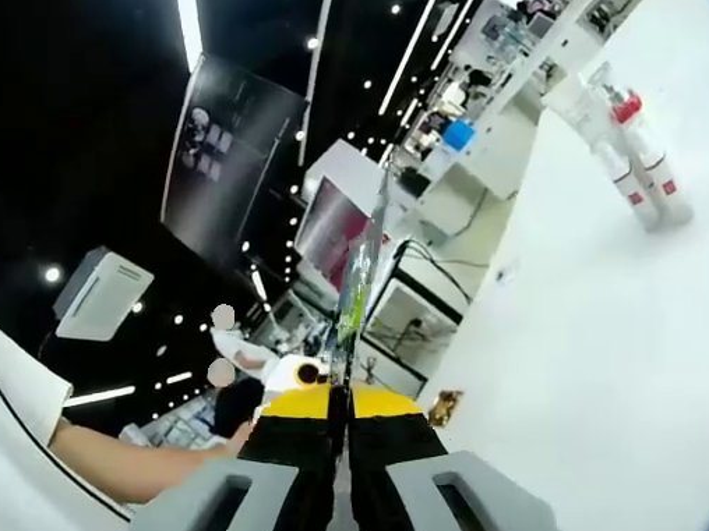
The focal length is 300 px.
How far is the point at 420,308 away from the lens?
209.9 centimetres

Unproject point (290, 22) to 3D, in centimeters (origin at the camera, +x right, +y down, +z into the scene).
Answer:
(-57.5, -231.4, 206.0)

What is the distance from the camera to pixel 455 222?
3673mm

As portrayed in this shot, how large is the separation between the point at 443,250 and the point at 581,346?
3893mm

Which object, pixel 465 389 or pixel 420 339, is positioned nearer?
pixel 465 389

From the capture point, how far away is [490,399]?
12.66 inches

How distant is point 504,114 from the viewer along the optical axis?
7.378ft

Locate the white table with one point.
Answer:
[588,388]

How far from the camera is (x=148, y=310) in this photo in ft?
10.737

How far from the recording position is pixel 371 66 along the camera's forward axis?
155.31 inches

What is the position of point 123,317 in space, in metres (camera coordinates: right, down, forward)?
(-2.344, 0.553, 2.305)

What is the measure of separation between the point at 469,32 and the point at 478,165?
334.4 cm

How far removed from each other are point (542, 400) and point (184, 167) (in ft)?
3.074

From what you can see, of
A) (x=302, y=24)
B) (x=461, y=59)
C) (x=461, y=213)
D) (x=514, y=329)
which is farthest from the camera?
(x=461, y=59)

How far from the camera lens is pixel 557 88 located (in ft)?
0.667

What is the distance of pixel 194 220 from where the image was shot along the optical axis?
0.806 meters

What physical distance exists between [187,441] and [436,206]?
20.179 ft

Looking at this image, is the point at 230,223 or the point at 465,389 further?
the point at 230,223
